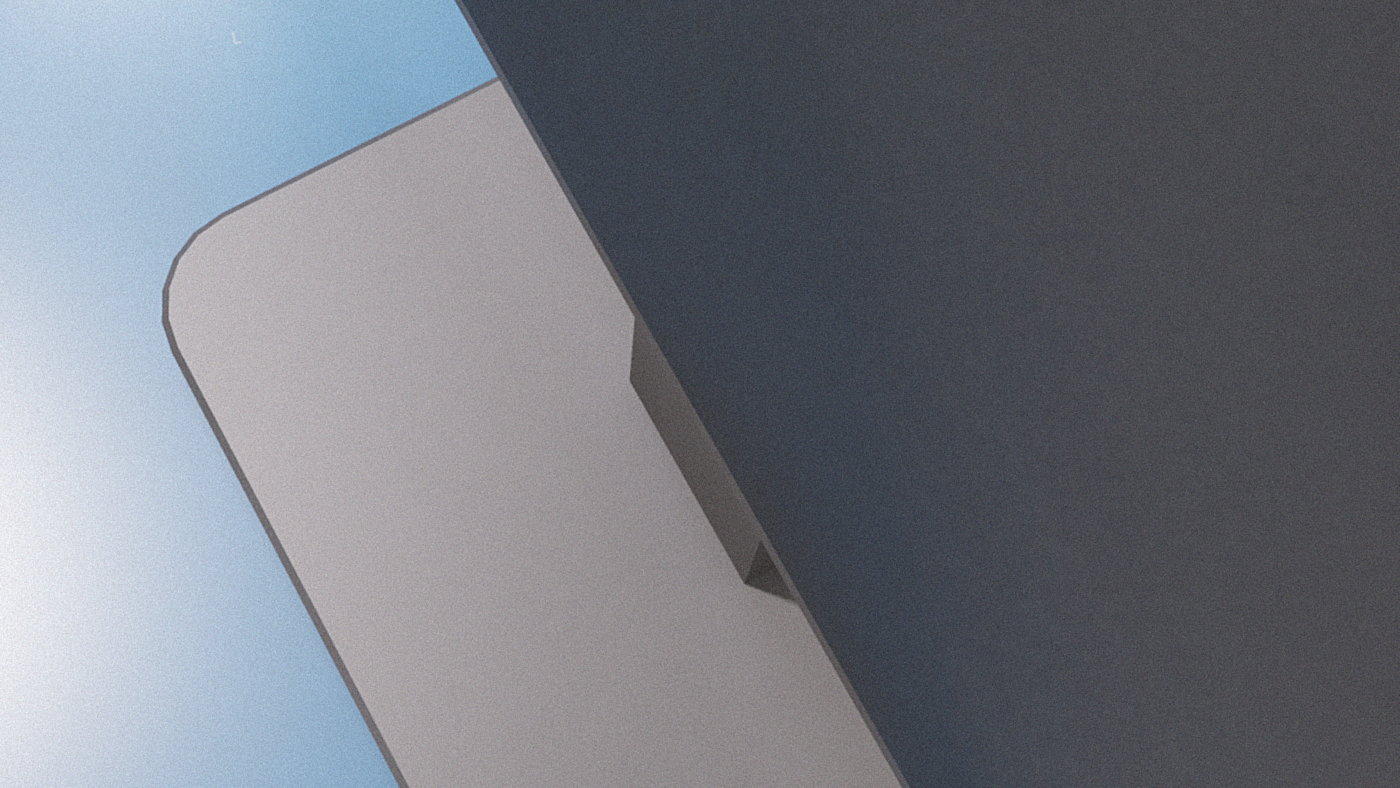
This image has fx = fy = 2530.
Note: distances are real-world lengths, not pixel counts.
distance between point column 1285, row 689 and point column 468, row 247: 0.384 metres
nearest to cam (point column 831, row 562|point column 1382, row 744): point column 1382, row 744
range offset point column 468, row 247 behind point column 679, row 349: 0.150 metres
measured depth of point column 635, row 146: 0.397 metres
